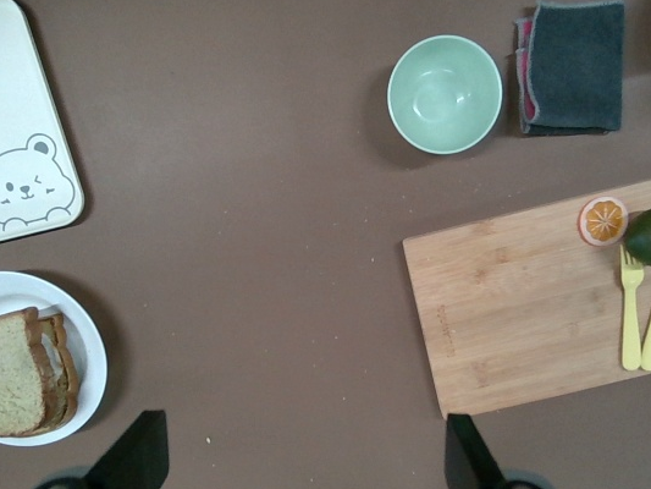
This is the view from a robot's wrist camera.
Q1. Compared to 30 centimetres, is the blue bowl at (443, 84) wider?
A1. no

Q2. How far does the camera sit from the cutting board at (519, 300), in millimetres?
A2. 570

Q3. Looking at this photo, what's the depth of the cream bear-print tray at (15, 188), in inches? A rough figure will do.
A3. 22

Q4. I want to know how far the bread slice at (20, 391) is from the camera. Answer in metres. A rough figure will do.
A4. 0.54

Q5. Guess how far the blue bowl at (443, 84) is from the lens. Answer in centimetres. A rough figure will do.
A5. 52

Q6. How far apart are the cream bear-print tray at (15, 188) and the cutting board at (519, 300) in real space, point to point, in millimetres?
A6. 624

